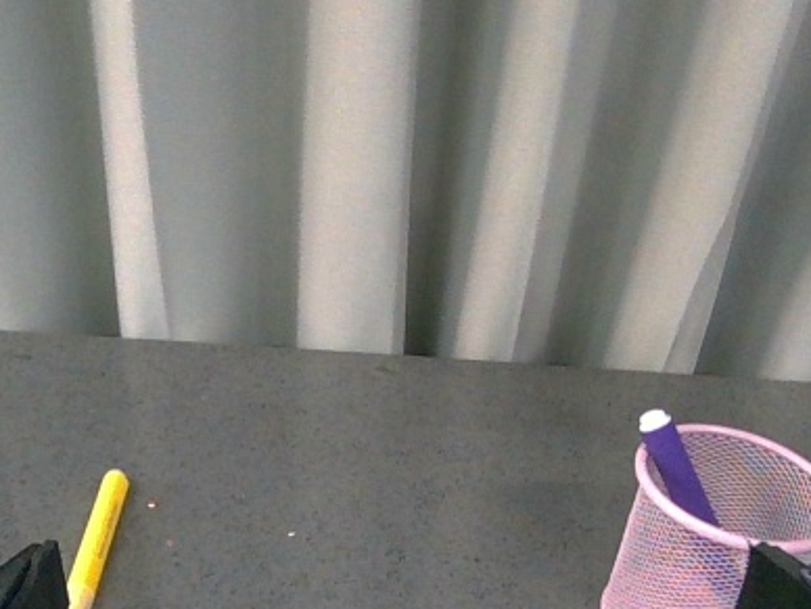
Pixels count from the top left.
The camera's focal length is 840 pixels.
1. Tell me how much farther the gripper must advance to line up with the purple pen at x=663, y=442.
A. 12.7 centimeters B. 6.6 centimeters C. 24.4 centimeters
C
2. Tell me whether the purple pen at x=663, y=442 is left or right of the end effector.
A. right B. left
A
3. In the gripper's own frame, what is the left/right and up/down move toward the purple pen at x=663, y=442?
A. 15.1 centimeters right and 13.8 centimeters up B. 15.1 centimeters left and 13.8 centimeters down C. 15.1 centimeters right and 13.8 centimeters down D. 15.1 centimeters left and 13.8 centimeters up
C
